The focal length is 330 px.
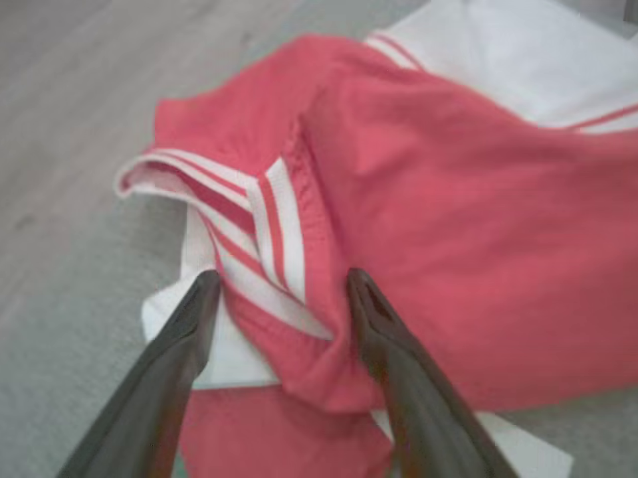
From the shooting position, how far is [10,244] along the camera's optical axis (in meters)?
0.509

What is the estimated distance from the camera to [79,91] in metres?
0.683

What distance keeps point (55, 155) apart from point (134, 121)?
0.171m

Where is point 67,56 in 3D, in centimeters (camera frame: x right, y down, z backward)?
(-61.7, -45.4, -73.6)

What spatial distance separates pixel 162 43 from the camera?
77.6cm

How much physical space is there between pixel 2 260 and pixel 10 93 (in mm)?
447

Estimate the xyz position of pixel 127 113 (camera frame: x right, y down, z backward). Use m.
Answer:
(-0.412, -0.273, -0.665)

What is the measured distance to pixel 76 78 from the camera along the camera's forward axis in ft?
2.308

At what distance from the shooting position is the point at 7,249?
504mm

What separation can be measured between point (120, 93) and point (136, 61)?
11.2cm

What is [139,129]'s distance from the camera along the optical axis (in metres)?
0.646

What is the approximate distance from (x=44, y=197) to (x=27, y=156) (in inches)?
4.89

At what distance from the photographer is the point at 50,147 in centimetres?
60.9

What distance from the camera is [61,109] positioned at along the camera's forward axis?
0.656 meters

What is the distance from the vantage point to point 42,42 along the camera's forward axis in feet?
2.481

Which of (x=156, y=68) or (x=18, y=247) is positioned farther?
(x=156, y=68)

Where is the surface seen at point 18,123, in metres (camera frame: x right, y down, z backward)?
(-0.650, -0.254, -0.631)

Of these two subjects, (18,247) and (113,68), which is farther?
(113,68)

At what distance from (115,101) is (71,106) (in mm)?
101

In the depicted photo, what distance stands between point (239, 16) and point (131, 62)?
0.990 feet

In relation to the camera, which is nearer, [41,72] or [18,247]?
[18,247]
